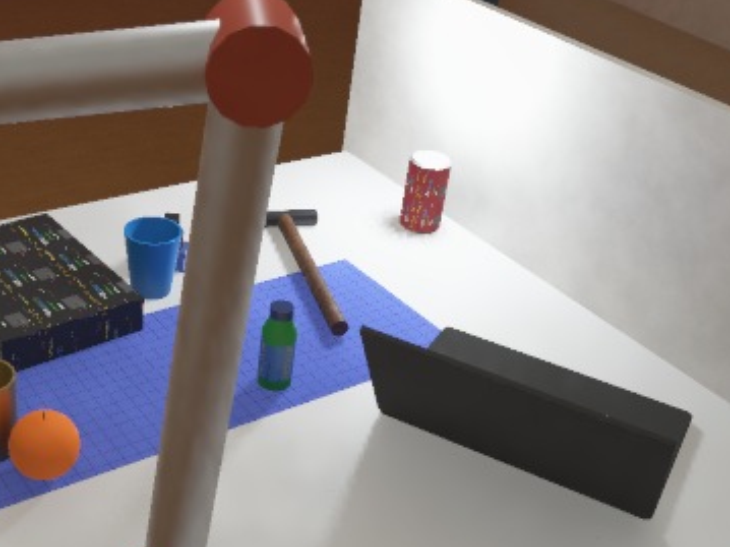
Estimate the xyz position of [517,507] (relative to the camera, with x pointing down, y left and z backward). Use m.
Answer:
(0.263, -0.168, -1.278)

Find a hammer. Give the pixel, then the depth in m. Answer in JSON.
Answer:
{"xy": [308, 263], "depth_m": 1.637}

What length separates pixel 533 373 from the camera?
1493mm

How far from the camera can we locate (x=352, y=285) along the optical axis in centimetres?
164.8

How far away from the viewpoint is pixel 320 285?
1.586 meters

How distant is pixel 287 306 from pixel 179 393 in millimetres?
582

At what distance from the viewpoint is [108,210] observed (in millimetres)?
1752

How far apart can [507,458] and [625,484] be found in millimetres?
145

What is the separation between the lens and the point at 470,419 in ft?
4.201

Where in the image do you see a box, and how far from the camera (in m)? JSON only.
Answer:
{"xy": [35, 291], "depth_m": 1.420}

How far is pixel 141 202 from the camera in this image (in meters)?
1.790

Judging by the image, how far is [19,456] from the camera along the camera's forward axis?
3.792 feet

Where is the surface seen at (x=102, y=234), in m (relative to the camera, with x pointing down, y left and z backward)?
(-0.060, 0.408, -1.681)

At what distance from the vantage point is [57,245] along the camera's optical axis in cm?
153.1

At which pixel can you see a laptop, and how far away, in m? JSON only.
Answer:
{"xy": [529, 415], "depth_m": 1.198}
